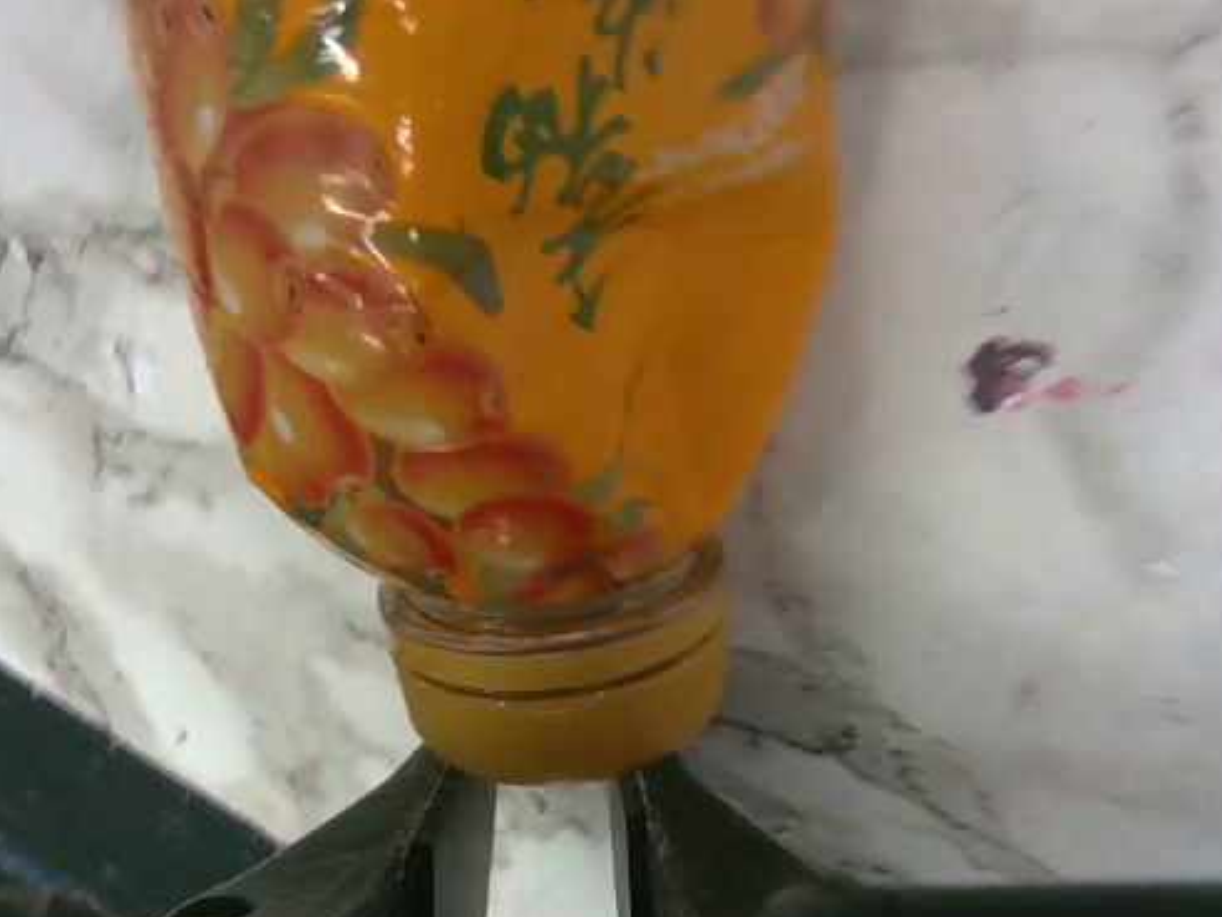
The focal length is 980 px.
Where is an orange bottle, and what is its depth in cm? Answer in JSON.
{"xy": [502, 242], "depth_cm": 7.8}
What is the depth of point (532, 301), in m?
0.081
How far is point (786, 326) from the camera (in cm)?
9.7
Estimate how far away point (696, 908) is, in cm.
7.3
